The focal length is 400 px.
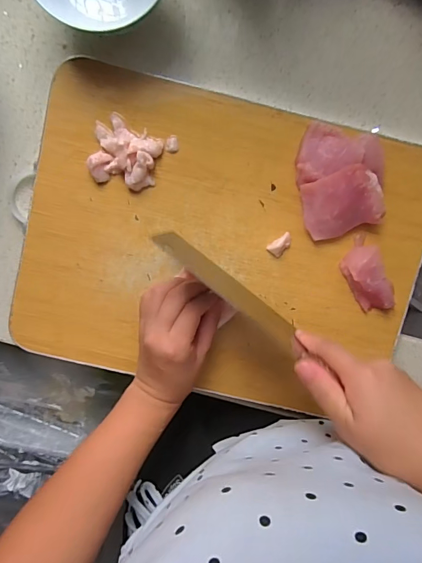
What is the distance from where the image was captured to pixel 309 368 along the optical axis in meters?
0.29

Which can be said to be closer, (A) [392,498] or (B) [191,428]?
(A) [392,498]

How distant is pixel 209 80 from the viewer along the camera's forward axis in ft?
1.27

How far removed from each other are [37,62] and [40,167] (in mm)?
105

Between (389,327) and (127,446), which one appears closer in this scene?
(127,446)

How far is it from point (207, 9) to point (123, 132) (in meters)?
0.15

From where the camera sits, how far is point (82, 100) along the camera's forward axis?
37.7cm

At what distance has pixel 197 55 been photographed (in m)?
0.38

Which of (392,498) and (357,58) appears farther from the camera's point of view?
(357,58)

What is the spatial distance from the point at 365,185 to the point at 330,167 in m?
0.04

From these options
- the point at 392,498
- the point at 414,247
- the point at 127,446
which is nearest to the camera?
the point at 392,498

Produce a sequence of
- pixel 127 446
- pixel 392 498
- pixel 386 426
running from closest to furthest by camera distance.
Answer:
pixel 392 498 → pixel 386 426 → pixel 127 446

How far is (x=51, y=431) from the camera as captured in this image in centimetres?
54.7

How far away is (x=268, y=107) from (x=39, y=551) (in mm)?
423

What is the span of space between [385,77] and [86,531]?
48.9cm

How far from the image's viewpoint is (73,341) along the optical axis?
0.42m

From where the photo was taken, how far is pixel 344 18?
37.7 cm

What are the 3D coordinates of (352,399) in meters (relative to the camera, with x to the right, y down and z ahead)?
(0.099, 0.083, 0.278)

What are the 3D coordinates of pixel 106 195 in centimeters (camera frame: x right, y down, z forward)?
(-10.3, -8.6, 39.6)

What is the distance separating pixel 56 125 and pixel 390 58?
1.094 ft

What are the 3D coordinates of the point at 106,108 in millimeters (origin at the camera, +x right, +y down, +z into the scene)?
(-101, -167, 381)

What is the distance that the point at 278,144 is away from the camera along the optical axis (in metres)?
0.38

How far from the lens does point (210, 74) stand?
0.39m
